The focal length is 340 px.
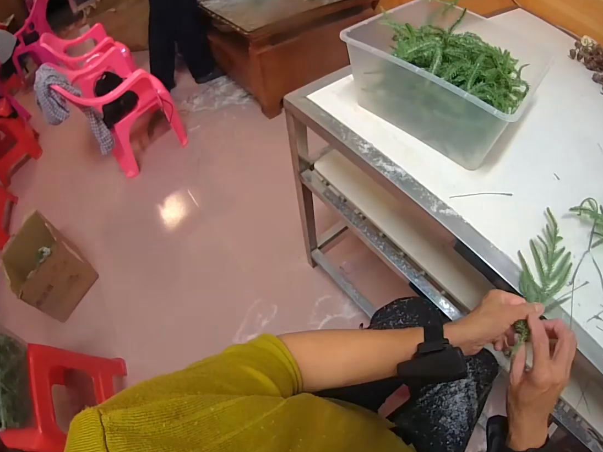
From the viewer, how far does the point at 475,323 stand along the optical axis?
12.85 inches

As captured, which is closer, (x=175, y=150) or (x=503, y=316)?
(x=503, y=316)

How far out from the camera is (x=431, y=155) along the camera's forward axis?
49.4 cm

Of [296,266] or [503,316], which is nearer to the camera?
[503,316]

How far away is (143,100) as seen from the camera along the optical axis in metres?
1.349

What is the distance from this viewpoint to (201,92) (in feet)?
6.200

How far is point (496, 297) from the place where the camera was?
353 mm

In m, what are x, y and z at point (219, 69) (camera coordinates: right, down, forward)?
(-0.538, -0.967, 1.918)

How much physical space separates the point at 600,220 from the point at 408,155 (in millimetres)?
346

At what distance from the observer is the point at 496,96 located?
408 millimetres

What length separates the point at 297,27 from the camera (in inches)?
51.84

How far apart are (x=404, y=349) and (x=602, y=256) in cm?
36.5

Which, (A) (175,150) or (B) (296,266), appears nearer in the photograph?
(B) (296,266)

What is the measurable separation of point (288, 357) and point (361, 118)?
40.1cm

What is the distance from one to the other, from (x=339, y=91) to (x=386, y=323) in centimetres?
42.5

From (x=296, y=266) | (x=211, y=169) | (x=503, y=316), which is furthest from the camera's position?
(x=211, y=169)

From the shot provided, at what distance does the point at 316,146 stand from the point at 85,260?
1126 mm

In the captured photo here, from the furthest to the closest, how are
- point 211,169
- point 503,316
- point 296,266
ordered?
point 211,169
point 296,266
point 503,316

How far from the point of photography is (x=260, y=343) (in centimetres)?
35.0

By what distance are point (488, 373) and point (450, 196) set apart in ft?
1.003

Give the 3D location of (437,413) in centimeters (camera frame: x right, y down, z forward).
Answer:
(20.6, 30.5, 44.6)

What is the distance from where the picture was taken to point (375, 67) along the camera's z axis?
47.7 cm

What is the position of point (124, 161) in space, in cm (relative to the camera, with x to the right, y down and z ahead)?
(-89.1, -30.6, 149.7)
